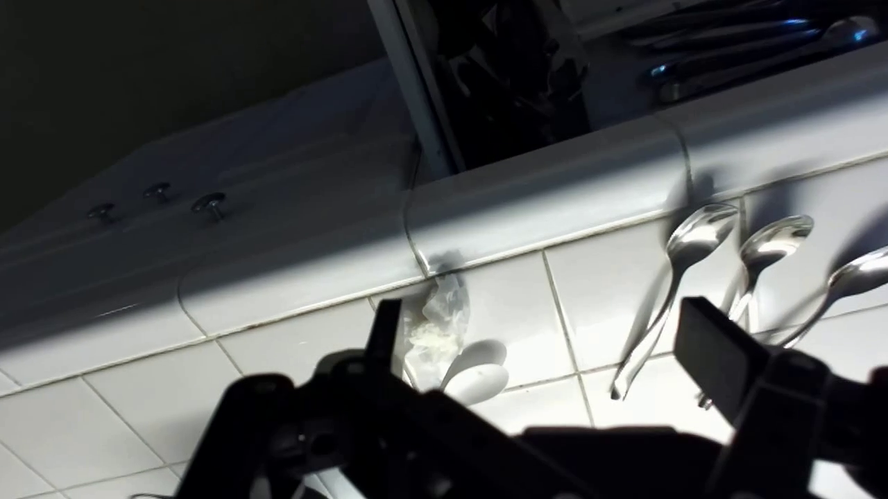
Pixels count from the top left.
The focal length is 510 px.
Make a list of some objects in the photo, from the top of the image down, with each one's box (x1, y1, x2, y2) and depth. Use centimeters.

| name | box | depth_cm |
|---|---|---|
| open drawer | [369, 0, 888, 173] | 38.9 |
| silver metal spoon | [659, 16, 880, 103] | 36.1 |
| metal drawer knob | [143, 182, 171, 204] | 57.7 |
| metal drawer knob | [191, 193, 225, 222] | 44.2 |
| metal drawer knob | [87, 203, 115, 225] | 59.2 |
| silver metal spoon | [610, 204, 738, 400] | 28.1 |
| silver metal spoon | [728, 215, 814, 322] | 28.2 |
| silver metal spoon | [777, 246, 888, 349] | 28.7 |
| clear plastic bag | [405, 274, 470, 391] | 31.5 |

